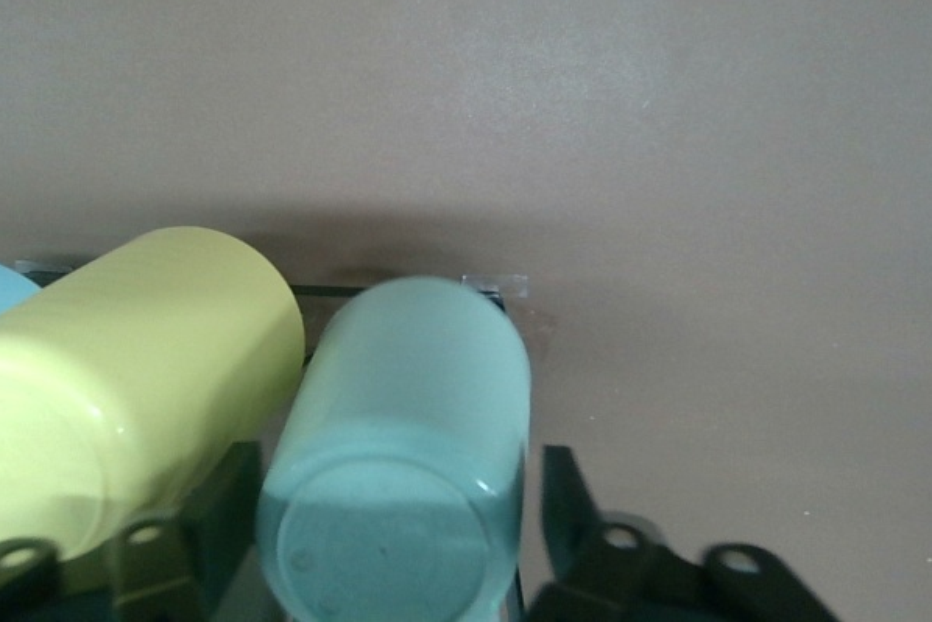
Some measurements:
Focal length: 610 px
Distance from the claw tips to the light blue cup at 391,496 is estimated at 4 centimeters.
